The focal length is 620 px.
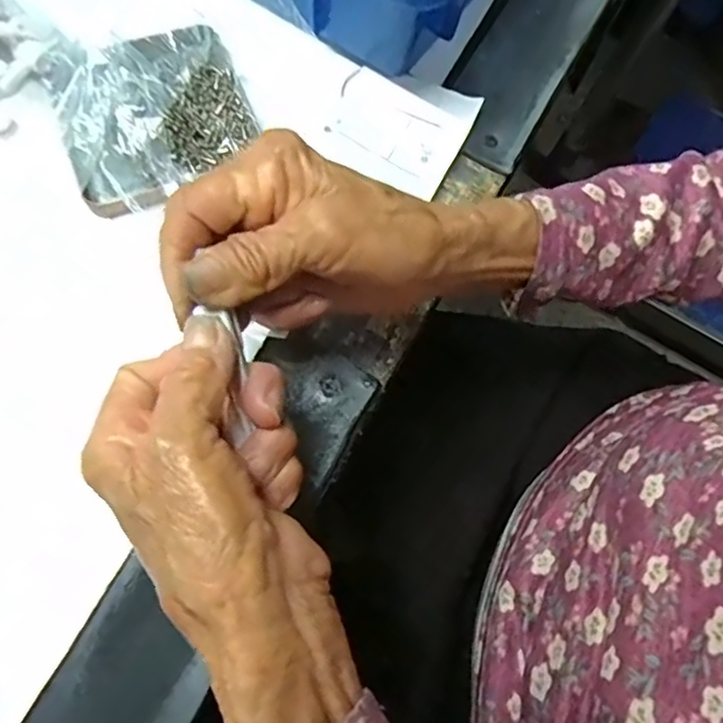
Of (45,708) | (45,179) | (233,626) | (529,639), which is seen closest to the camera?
(233,626)

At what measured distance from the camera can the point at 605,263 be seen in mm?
275

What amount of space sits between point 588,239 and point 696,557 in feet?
0.435

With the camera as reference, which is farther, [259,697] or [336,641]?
[336,641]

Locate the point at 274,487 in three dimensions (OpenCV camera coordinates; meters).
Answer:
(-0.030, 0.044, 0.214)

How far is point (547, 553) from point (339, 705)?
15.1cm

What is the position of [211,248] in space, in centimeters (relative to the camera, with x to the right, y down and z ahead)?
(-5.2, -3.9, 21.3)

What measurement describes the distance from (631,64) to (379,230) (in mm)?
1294

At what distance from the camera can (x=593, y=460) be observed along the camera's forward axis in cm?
31.8

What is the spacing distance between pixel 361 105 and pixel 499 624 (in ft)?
0.932

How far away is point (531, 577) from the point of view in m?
0.293

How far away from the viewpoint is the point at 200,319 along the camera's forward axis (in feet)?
0.691

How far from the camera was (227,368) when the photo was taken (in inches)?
8.03

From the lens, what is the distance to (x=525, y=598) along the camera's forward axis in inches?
11.34

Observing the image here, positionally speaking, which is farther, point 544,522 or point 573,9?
point 573,9

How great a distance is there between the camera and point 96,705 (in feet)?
0.762

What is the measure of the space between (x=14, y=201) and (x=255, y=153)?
173mm

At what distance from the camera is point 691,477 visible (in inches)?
9.67

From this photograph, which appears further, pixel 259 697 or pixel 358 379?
pixel 358 379

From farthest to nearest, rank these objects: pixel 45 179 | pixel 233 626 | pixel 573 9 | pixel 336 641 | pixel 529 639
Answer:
pixel 573 9
pixel 45 179
pixel 529 639
pixel 336 641
pixel 233 626

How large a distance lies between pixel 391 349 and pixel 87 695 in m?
0.191

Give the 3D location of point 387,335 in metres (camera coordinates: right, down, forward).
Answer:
(0.013, -0.013, 0.303)

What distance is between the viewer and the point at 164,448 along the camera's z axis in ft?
0.561
